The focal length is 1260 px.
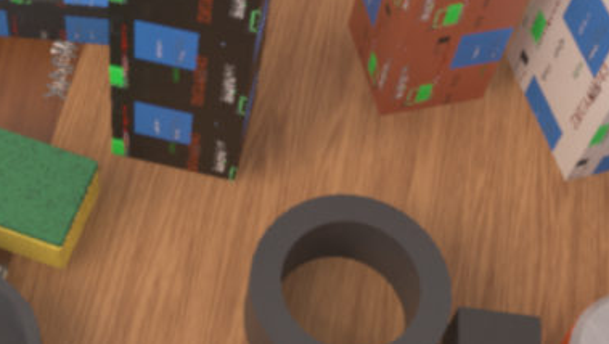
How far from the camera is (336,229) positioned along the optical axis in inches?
28.23

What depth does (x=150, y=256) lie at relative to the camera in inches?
29.00

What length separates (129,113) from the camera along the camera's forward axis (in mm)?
719

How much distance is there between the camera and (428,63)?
75.8 centimetres
